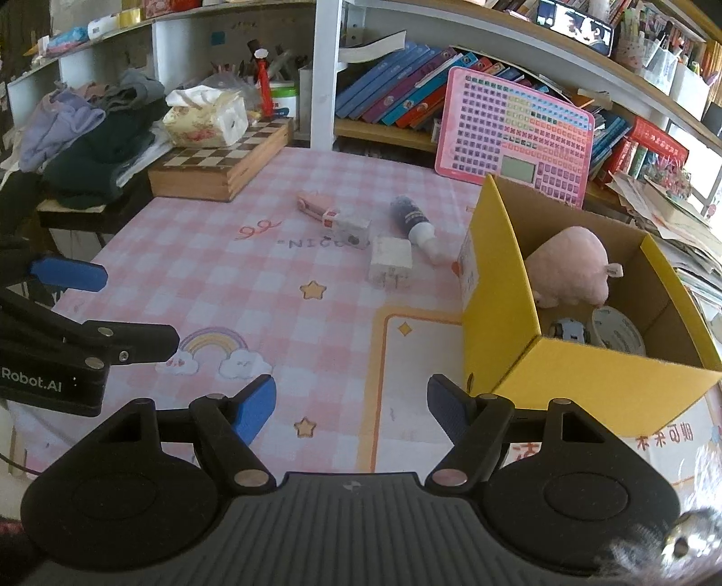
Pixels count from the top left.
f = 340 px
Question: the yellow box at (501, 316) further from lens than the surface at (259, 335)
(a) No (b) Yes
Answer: a

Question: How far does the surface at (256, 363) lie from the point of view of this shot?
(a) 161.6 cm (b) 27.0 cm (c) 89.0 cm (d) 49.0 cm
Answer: b

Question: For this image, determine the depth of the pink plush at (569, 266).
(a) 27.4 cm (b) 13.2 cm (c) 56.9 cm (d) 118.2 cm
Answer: a

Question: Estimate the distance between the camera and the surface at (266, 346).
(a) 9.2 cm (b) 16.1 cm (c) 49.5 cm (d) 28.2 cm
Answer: d

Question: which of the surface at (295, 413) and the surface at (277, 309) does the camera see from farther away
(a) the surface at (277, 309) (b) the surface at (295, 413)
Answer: a

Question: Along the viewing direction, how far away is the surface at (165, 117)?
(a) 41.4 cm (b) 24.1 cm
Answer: a

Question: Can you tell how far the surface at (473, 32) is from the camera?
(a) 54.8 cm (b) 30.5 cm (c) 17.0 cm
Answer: a

